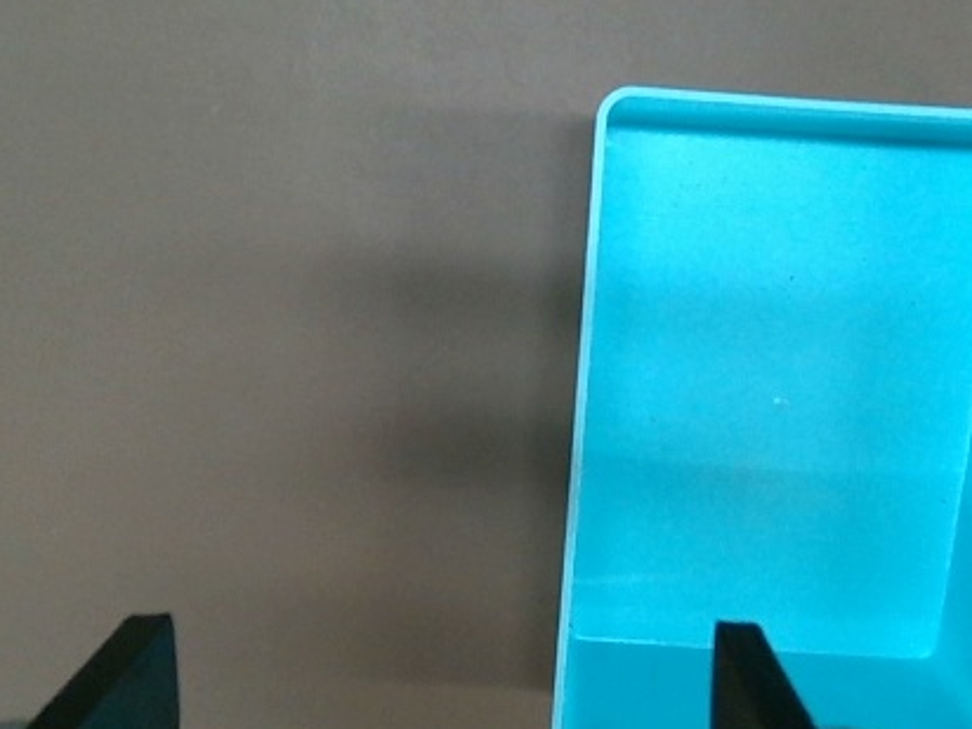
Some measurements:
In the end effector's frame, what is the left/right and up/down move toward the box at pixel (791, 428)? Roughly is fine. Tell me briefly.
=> It's 0.17 m to the right and 0.04 m down.
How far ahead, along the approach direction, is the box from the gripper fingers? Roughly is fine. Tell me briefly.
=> 0.34 m in the pointing direction.
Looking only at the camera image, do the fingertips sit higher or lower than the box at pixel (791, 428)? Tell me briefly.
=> In the camera image, the fingertips appear lower than the box at pixel (791, 428).
